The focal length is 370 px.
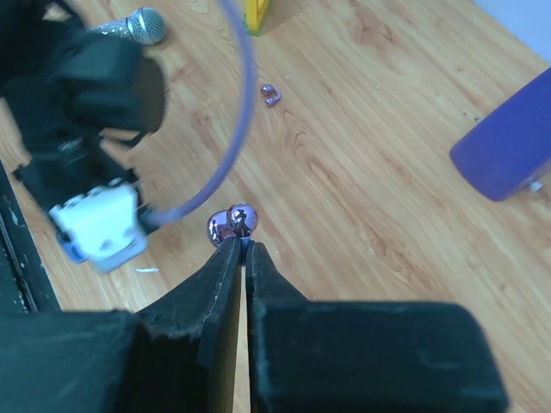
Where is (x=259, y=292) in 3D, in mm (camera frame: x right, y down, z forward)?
(-4, 21, 90)

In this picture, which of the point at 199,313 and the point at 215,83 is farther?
the point at 215,83

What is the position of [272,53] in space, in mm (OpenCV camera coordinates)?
(-5, -225, 542)

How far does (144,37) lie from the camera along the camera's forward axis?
1.736 ft

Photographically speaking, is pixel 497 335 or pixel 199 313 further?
pixel 497 335

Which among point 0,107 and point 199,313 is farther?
point 0,107

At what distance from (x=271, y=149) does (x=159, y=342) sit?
45.6cm

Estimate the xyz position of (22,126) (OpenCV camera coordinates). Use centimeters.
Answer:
(-18.8, -6.0, 26.4)

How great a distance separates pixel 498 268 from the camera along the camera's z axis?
0.424 m

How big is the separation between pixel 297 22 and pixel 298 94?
0.424 feet

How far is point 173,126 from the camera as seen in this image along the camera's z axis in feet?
1.676

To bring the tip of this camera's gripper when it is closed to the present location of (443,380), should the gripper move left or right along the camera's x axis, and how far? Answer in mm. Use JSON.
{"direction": "right", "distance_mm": 26}

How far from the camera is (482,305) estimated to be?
41.1 centimetres

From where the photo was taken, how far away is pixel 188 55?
551 millimetres

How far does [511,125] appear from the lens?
37.4cm

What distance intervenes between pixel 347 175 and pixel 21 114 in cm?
34.9

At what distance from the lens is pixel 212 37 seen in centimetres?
56.0

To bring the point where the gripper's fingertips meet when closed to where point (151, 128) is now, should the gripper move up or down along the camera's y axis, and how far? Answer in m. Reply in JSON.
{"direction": "up", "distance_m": 0.073}

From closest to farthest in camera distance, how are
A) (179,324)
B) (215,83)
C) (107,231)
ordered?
(179,324), (107,231), (215,83)

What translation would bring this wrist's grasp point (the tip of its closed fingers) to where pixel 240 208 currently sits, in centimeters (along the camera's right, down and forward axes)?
(-0.1, -1.6, -0.5)

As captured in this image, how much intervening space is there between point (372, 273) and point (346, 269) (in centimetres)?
2.9

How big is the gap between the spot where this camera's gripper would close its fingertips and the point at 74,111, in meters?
0.188

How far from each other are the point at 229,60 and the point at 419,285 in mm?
400

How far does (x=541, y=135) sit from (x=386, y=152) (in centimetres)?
16.5

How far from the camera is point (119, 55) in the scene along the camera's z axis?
0.751ft

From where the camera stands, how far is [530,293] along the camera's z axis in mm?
413

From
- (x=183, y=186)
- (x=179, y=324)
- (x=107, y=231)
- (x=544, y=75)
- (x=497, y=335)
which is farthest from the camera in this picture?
(x=183, y=186)
